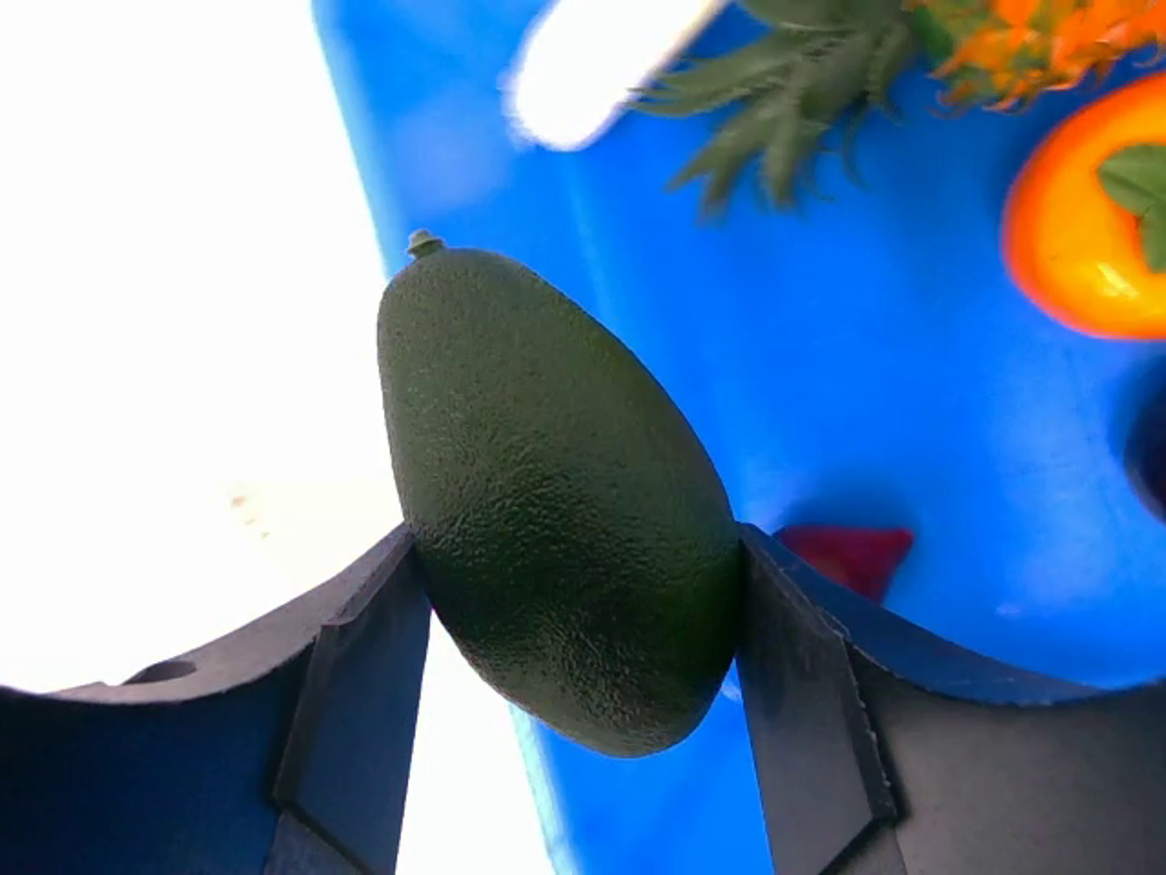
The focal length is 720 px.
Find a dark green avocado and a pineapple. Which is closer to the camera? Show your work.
Dark green avocado: pixel (556, 491), depth ≈ 11.1 cm
Pineapple: pixel (995, 37), depth ≈ 20.3 cm
Compare the depths: 11.1 < 20.3
Answer: dark green avocado
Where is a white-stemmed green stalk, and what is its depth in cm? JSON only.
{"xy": [593, 64], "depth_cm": 27.9}
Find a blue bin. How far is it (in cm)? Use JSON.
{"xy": [948, 420], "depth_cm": 29.0}
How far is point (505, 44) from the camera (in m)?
0.310
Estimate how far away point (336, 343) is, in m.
0.423
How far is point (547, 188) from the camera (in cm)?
32.7
